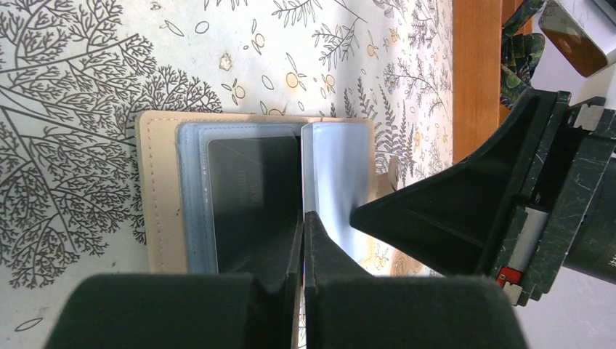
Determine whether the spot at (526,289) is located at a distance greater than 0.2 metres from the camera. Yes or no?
No.
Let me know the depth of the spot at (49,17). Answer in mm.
89 millimetres from the camera.
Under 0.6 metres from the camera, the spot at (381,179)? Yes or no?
Yes.
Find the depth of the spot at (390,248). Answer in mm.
It's roughly 265 millimetres from the lens.
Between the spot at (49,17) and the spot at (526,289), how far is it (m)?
~0.201 metres
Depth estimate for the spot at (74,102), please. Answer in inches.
Roughly 3.7 inches.
